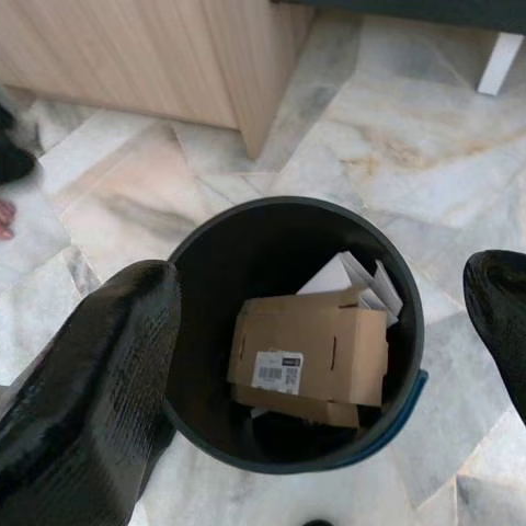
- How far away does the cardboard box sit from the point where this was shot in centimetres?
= 53.3
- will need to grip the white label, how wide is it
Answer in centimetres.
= 5.0
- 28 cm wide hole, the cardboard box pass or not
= yes
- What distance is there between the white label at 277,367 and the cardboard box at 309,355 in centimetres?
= 6.3
